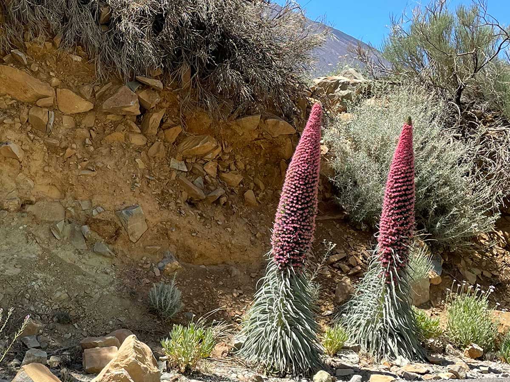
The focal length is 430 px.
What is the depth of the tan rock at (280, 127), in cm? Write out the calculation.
Edges: (265, 130), (292, 126)
Physical span ≈ 33.6 cm
Apparent span = √((292 − 265)² + (130 − 126)²) = 27 px
Depth = focal length × physical span / apparent span = 430 × 33.6 / 27 = 535.1 cm
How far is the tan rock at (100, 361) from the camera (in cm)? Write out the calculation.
Edges: (82, 353), (116, 353)
Physical span ≈ 22.3 cm
Apparent span = 116 − 82 = 34 px
Depth = focal length × physical span / apparent span = 430 × 22.3 / 34 = 282.0 cm
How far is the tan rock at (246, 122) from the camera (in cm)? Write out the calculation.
Edges: (235, 121), (260, 116)
Physical span ≈ 30.2 cm
Apparent span = √((260 − 235)² + (121 − 116)²) = 25 px
Depth = focal length × physical span / apparent span = 430 × 30.2 / 25 = 519.4 cm
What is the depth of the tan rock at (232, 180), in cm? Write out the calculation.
Edges: (219, 175), (242, 179)
Physical span ≈ 27.5 cm
Apparent span = √((242 − 219)² + (179 − 175)²) = 23 px
Depth = focal length × physical span / apparent span = 430 × 27.5 / 23 = 514.1 cm
